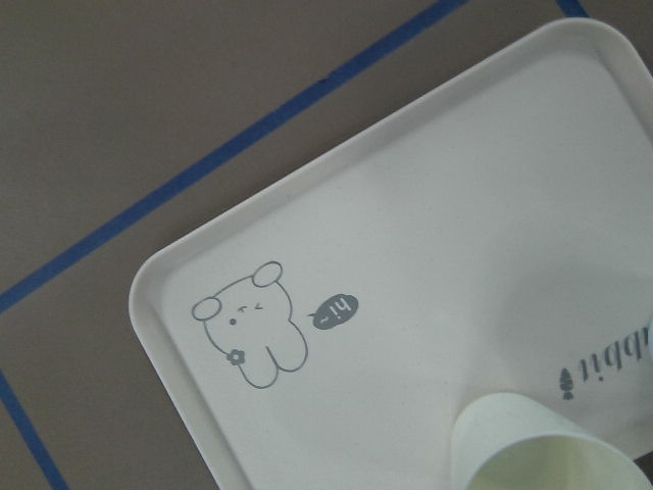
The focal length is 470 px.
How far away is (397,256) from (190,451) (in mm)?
168

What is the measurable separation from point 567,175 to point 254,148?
0.175 meters

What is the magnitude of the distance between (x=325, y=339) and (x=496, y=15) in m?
0.205

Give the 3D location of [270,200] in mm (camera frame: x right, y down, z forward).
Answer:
(-32, -27, 270)

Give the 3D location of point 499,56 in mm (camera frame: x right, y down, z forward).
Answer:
(92, -102, 254)

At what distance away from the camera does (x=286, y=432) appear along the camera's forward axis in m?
0.274

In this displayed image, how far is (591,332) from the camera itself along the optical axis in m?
0.257

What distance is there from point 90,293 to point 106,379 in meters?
0.053

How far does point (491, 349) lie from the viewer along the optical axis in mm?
263

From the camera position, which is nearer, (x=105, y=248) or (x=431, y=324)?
(x=431, y=324)

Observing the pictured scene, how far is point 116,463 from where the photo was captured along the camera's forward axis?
28.7 cm

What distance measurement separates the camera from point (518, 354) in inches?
10.28

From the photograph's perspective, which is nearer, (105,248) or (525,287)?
(525,287)

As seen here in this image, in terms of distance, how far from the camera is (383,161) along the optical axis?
10.55 inches

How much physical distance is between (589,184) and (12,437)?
37.3 centimetres

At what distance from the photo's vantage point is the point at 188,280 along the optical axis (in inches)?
11.00

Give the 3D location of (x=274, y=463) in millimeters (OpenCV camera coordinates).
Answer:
(-30, 126, 275)

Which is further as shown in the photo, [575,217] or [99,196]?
[99,196]

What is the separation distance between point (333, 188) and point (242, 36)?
0.343 ft

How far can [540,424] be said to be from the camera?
8.44 inches

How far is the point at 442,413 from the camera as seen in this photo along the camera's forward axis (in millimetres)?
266
